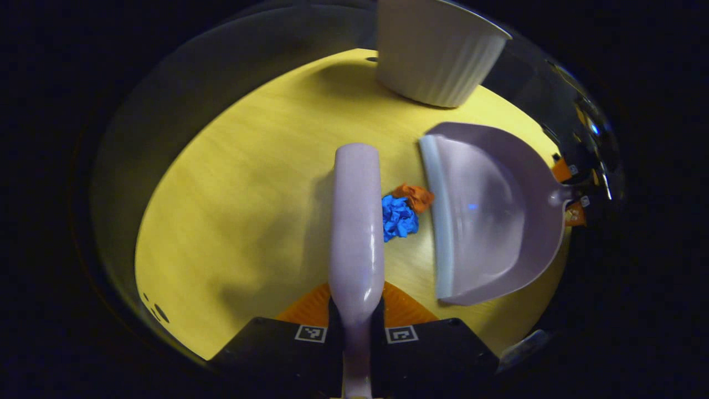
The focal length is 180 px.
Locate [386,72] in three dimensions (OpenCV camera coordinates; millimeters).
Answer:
(50, -230, 201)

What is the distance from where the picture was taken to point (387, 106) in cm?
22.2

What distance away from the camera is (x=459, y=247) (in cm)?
15.1

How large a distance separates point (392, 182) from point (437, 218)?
0.063 meters

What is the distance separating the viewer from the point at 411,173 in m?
0.182

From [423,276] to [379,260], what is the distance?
0.235ft

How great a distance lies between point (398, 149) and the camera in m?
0.193

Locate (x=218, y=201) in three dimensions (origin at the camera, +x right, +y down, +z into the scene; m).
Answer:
(-0.162, -0.001, 0.166)

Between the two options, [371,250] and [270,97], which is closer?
[371,250]

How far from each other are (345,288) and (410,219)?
0.092 m

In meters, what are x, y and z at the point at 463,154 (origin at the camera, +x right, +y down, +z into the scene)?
(0.140, -0.070, 0.190)

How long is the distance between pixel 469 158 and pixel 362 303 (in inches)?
8.65

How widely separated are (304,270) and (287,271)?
1.7 centimetres

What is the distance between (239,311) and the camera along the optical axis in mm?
126

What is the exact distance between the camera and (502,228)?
0.153m

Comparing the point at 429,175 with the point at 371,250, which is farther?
the point at 429,175

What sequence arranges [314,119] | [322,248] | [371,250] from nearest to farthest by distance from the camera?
[371,250], [322,248], [314,119]

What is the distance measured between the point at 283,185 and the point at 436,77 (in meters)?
0.246

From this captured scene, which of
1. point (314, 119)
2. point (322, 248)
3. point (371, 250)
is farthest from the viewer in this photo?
point (314, 119)

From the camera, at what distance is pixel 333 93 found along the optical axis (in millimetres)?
232

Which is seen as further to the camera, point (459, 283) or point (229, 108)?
point (229, 108)

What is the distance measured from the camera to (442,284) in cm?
14.1

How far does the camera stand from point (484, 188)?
17.2 cm
